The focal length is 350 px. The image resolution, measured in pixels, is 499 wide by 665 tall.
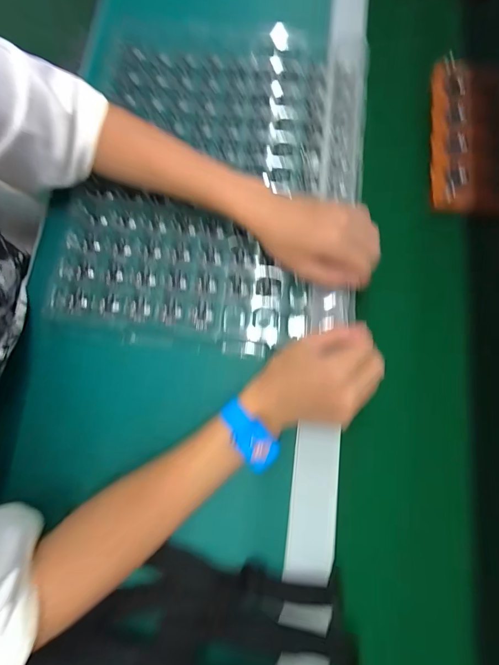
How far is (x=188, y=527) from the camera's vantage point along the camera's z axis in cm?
33.5

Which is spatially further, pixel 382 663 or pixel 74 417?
pixel 382 663

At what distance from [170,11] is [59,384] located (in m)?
1.094

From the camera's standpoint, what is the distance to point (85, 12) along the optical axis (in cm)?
109.6

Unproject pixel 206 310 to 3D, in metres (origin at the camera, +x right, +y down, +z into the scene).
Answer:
(-0.043, -0.024, 0.353)

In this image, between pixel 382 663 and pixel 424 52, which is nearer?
pixel 382 663

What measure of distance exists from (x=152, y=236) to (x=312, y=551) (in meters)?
0.336

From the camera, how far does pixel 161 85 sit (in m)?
0.388

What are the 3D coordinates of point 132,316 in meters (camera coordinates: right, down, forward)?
(-0.118, -0.018, 0.357)

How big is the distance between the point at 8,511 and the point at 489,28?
4.558 ft

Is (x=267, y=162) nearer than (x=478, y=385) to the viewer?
Yes

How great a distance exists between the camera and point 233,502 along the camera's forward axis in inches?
13.79

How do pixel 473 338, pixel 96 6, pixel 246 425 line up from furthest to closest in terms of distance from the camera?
pixel 96 6 → pixel 473 338 → pixel 246 425

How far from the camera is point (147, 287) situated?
0.361 m

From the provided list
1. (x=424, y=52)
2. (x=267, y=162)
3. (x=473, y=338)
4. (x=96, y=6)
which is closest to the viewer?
(x=267, y=162)

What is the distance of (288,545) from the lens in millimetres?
330

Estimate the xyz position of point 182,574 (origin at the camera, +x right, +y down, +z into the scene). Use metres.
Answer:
(-0.058, 0.207, 0.322)

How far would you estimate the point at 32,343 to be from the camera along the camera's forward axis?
357 millimetres

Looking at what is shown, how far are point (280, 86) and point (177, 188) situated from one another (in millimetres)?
175

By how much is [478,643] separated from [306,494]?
0.484m

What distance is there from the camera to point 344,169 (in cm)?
36.7

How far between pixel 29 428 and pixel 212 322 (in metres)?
0.207

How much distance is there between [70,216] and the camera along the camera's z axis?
362 millimetres
